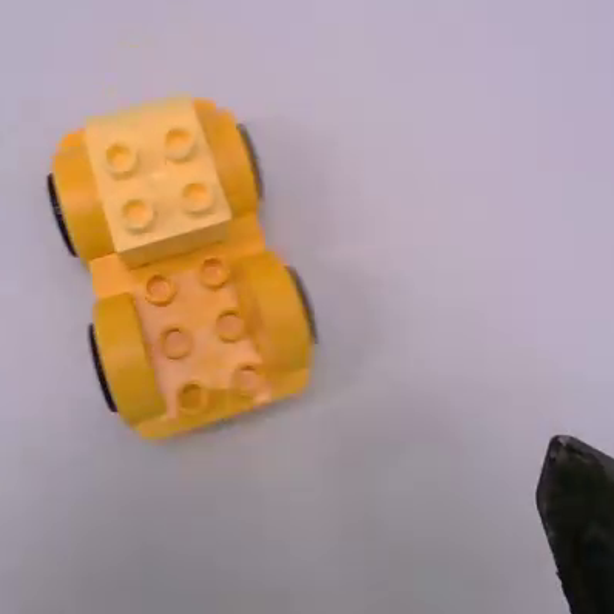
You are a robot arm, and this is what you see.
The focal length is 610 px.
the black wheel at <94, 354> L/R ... left
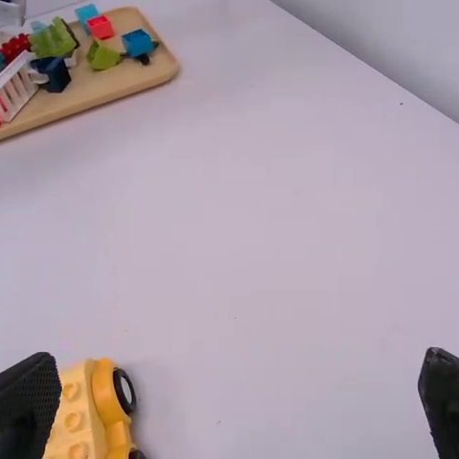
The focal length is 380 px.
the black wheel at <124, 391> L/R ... left
